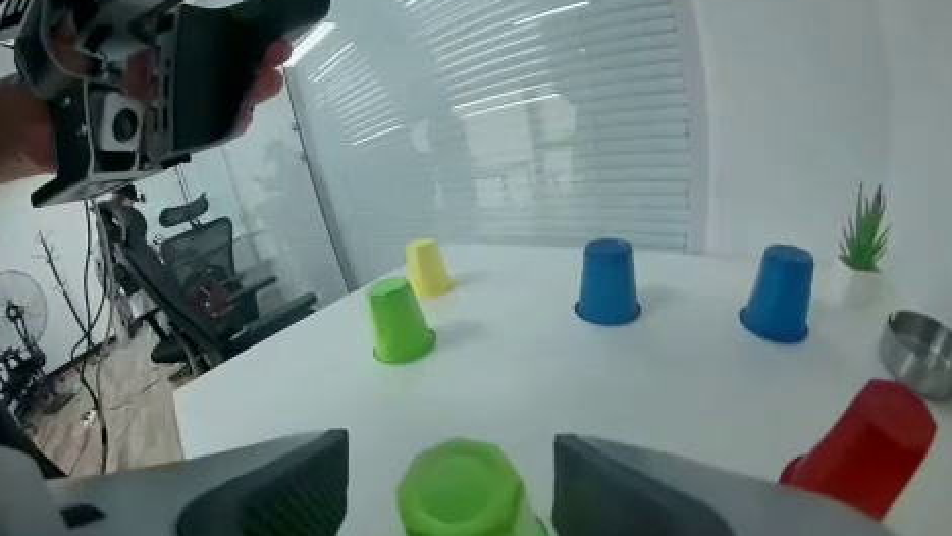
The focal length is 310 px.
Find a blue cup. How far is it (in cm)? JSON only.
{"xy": [608, 284], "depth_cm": 29.1}
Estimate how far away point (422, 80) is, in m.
0.598
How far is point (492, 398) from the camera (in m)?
0.247
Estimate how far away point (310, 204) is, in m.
1.070
